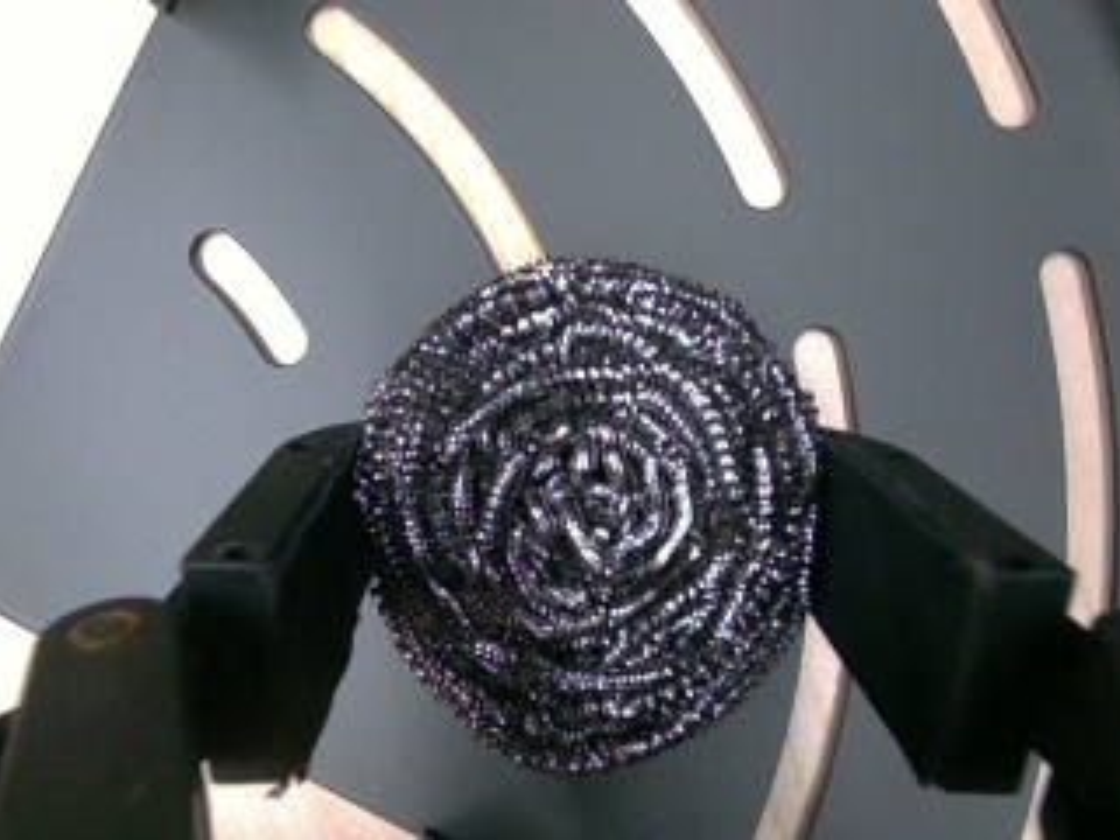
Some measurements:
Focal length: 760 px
Hey, how wide's the round steel-wool scouring ball?
A. 8 centimeters
B. 5 centimeters
B
Report the depth value at the round steel-wool scouring ball.
A. 14 centimeters
B. 26 centimeters
C. 4 centimeters
D. 7 centimeters
D
